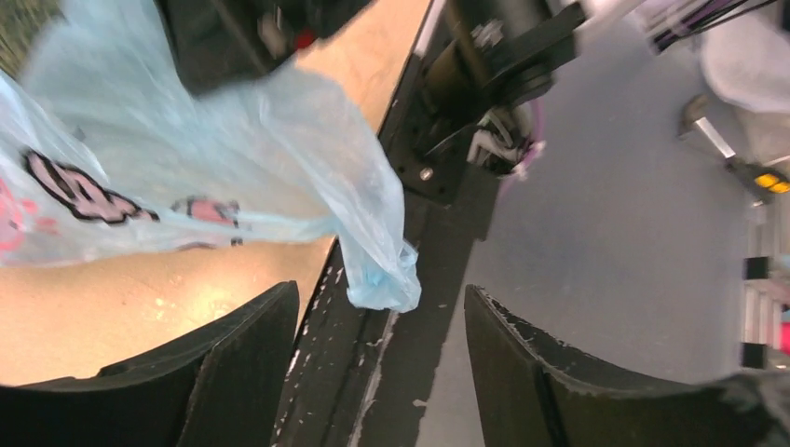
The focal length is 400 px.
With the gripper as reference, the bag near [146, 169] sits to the left.
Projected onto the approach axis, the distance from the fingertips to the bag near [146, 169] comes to 8.1 cm.
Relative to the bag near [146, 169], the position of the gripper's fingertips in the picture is lower.
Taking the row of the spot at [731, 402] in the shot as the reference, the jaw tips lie above it.
